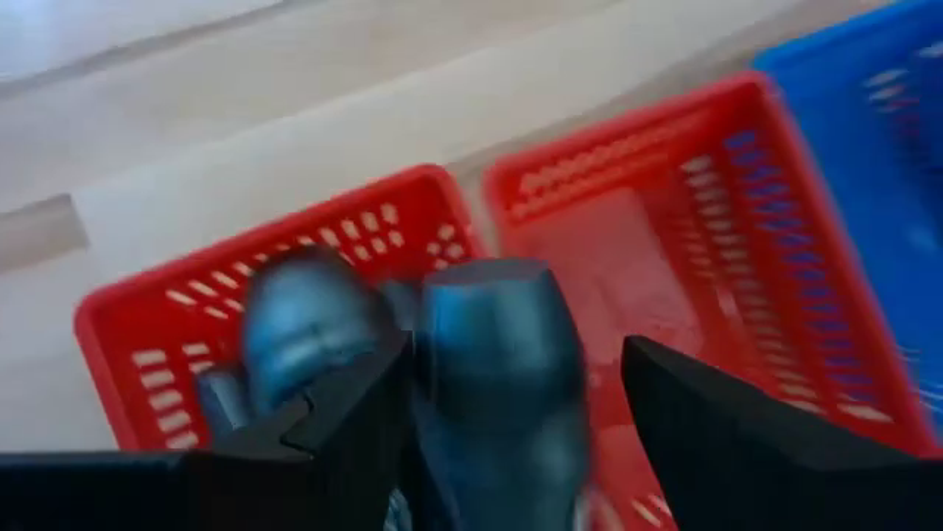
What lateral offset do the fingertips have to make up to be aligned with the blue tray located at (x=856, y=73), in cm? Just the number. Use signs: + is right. +16.6
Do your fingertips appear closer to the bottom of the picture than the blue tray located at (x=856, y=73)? yes
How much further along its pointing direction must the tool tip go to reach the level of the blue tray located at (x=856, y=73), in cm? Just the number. 14.0
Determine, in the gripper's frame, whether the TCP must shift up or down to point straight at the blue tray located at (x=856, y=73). up
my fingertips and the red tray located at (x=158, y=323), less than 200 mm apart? yes
